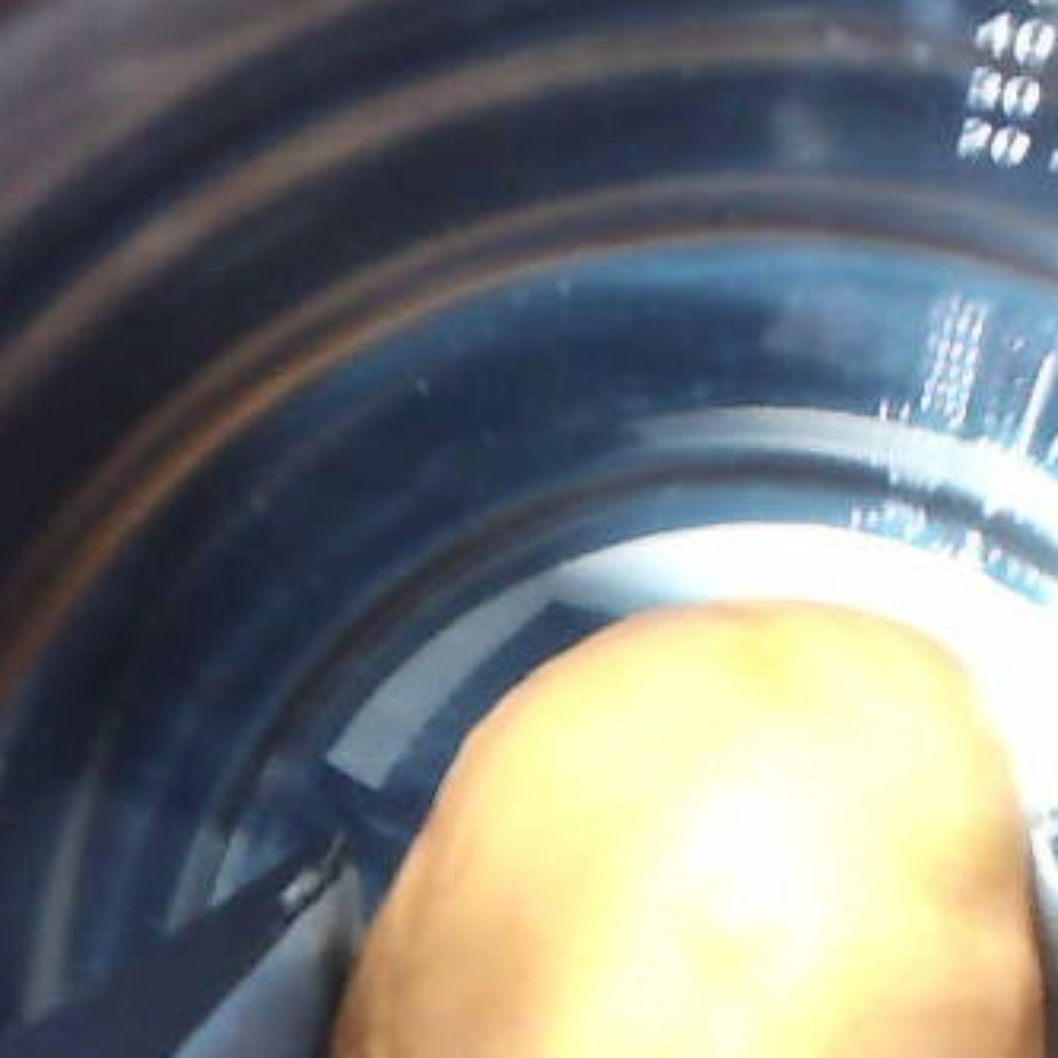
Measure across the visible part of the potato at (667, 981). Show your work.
Real span ≈ 5.6 cm
Endpoints: (351, 981), (1043, 981)
Span in pixels = 1043 − 351 = 692 px
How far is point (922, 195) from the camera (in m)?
0.146
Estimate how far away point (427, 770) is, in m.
0.185
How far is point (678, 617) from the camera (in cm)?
12.0
